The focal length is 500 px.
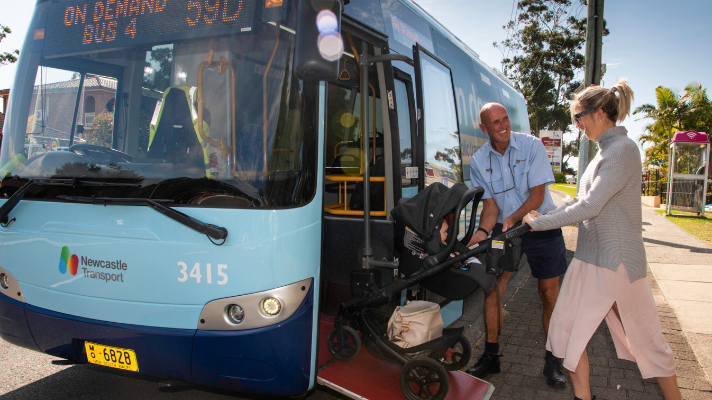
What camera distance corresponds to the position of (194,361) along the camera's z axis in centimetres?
281

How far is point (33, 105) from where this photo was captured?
344 centimetres

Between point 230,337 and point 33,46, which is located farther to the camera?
point 33,46

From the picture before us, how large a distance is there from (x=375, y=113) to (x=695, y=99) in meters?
31.9

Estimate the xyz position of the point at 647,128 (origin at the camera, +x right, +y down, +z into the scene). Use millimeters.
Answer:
(19328, -4705, 32748)

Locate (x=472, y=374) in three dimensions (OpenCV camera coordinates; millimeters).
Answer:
(895, 1347, 3808)

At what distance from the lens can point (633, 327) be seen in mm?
2949

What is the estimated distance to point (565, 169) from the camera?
189 feet

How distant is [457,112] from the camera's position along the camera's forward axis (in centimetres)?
587

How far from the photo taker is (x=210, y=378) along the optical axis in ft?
9.31

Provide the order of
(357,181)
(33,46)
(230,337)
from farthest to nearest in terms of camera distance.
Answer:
(357,181) > (33,46) > (230,337)

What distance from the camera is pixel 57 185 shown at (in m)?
3.04

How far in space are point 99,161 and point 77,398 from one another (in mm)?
1756

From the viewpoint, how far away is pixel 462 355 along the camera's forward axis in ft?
11.9

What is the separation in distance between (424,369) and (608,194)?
1601mm

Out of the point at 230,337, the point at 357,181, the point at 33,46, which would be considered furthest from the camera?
the point at 357,181

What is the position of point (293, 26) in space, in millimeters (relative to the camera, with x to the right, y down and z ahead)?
(-369, -1031, 2986)

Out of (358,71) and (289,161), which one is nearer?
(289,161)

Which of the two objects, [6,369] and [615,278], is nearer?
[615,278]

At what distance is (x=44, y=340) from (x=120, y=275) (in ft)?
2.54

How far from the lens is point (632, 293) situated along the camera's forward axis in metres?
2.92

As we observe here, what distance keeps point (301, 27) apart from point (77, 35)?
1689mm

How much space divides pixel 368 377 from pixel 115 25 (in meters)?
2.89
